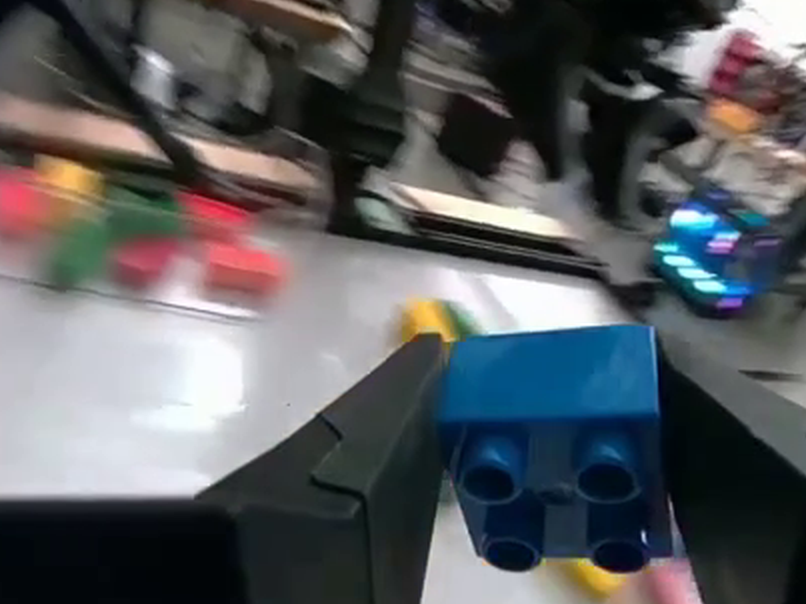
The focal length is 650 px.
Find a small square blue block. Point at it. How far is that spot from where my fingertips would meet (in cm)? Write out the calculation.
Where the fingertips would meet: pixel (544, 364), depth ≈ 10.9 cm
Small square blue block: pixel (551, 393), depth ≈ 9.0 cm
Ahead = object depth - fingertip depth = 9.0 - 10.9 = -1.9 cm
Right of the fingertips ≈ -0.1 cm
Down from the fingertips ≈ 0.1 cm
Total distance = sqrt(ahead^2 + right^2 + down^2) = sqrt((-1.9)^2 + (-0.1)^2 + 0.1^2) = 1.9 cm
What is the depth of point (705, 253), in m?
3.403
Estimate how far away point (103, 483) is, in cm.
34.3
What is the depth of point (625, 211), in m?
0.336
